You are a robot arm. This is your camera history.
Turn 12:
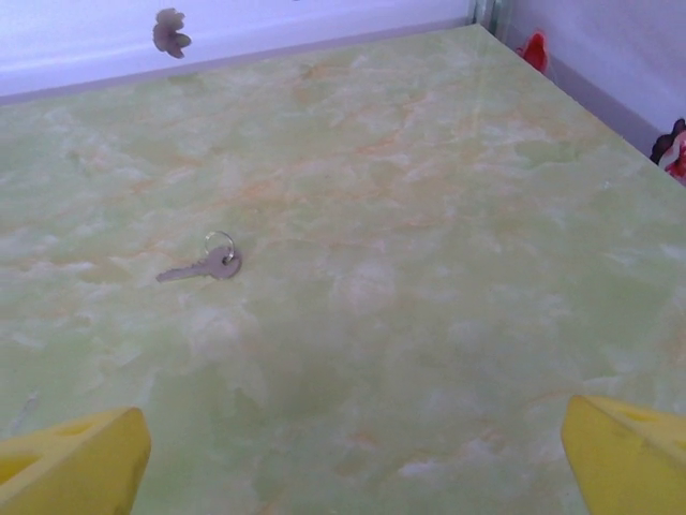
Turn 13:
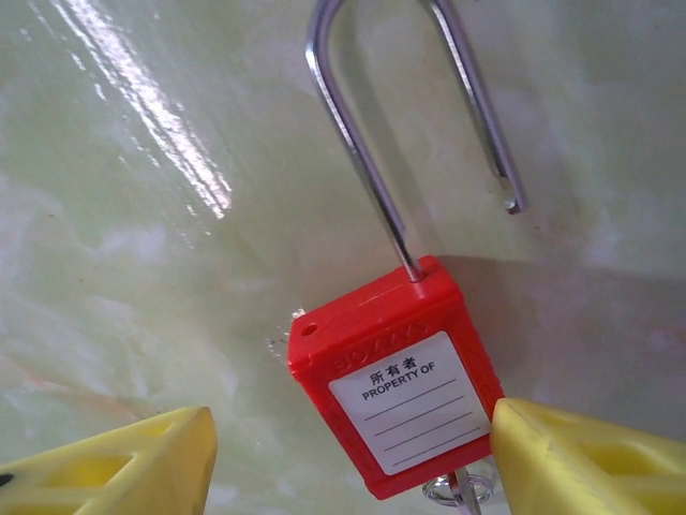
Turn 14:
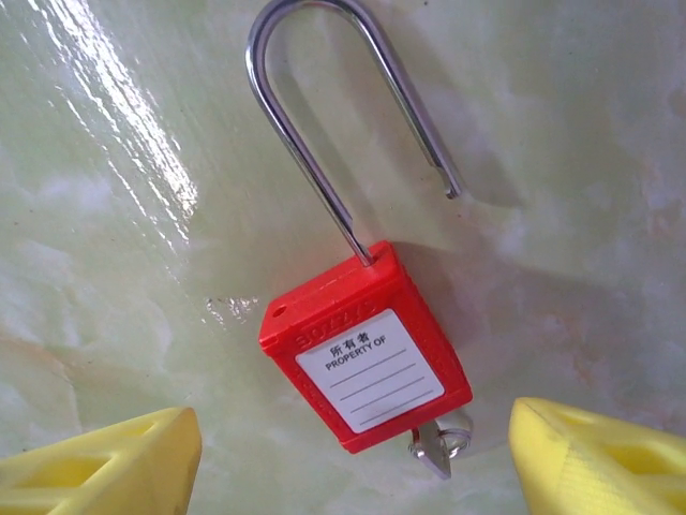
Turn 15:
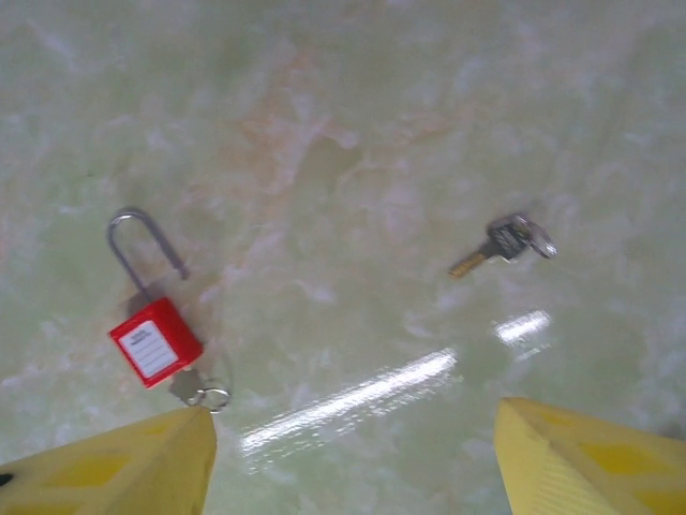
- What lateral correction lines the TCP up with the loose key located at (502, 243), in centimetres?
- 8.7 centimeters to the right
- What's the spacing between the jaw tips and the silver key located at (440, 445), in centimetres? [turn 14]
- 5.5 centimeters
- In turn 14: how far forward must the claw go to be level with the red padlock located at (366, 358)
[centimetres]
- 1.3 centimeters
